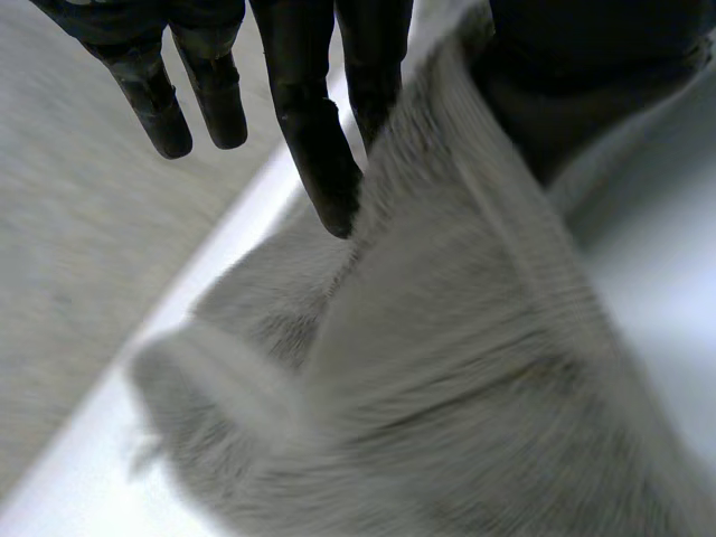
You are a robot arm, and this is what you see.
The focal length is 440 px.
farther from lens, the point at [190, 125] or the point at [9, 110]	the point at [190, 125]
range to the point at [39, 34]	53.1 centimetres
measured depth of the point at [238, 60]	67.9 centimetres
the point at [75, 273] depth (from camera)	55.7 centimetres
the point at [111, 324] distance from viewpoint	58.1 centimetres
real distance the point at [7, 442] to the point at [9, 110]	39.6 centimetres
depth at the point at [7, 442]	52.0 centimetres
